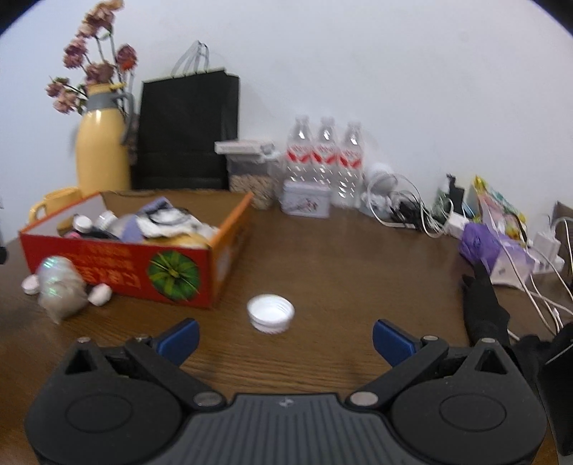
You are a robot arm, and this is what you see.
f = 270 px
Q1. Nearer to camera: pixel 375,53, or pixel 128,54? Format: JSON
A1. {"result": "pixel 128,54"}

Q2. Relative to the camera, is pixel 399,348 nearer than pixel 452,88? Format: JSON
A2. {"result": true}

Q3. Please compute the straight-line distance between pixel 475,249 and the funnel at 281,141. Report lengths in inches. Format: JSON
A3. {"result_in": null}

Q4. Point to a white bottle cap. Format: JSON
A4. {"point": [271, 313]}

